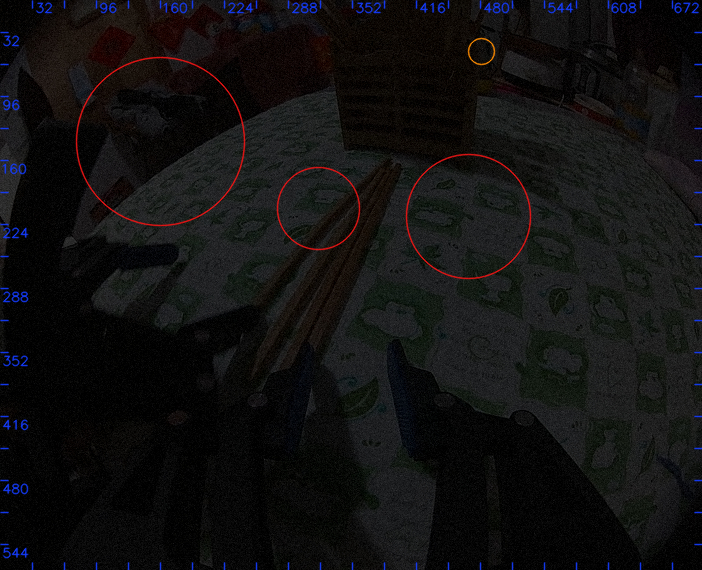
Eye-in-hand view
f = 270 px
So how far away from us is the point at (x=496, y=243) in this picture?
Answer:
about 16.8 cm
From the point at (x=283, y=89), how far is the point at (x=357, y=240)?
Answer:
about 196.9 cm
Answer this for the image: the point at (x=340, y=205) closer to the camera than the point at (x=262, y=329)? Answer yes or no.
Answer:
no
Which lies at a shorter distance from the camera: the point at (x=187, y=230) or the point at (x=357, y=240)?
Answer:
the point at (x=357, y=240)
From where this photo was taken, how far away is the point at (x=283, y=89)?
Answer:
about 153.7 cm
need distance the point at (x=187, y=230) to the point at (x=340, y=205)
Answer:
about 14.9 cm
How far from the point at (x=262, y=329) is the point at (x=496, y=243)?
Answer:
about 16.2 cm
